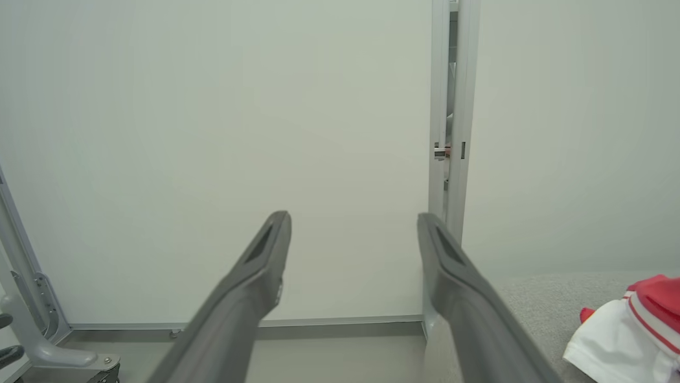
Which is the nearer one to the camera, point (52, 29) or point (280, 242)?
point (280, 242)

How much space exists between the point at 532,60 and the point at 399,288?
1.813ft

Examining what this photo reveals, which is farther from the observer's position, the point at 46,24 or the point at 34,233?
the point at 34,233

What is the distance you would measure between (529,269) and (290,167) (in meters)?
0.590

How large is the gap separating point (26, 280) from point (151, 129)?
1.665 feet

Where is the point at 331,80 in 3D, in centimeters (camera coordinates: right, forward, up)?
(-1.5, 62.1, 21.6)

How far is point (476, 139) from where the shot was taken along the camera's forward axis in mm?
643

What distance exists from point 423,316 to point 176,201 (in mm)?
631

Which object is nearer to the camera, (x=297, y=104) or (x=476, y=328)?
(x=476, y=328)

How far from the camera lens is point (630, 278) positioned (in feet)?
1.347

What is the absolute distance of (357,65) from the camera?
2.004 feet

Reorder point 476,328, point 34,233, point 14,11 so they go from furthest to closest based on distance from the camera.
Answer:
point 34,233
point 14,11
point 476,328

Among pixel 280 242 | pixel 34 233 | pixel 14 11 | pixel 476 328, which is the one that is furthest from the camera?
pixel 34 233

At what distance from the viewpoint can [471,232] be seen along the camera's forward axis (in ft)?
2.304

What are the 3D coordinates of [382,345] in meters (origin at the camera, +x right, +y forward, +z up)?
(0.107, 0.790, -0.386)

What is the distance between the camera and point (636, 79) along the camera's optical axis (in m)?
0.592

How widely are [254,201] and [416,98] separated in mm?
404

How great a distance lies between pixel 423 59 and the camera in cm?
60.5

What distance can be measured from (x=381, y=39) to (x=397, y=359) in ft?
2.302

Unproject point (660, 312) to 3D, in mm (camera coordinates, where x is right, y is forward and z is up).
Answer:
(232, 216, -87)

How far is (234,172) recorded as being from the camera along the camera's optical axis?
682 mm

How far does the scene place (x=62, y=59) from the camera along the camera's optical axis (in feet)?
2.029

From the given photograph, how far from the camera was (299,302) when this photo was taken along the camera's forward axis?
77.6cm
